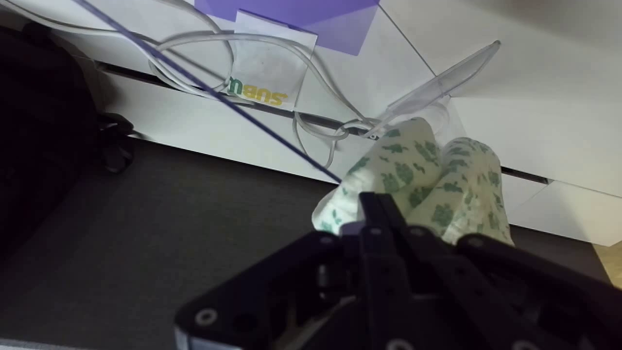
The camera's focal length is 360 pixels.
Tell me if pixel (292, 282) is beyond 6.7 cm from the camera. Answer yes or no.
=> yes
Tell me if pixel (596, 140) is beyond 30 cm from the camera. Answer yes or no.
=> yes
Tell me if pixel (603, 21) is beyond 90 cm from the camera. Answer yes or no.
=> no
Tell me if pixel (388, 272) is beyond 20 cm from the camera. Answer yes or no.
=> no
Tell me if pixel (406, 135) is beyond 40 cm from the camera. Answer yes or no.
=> no
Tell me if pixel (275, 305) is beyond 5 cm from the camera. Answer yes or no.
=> yes
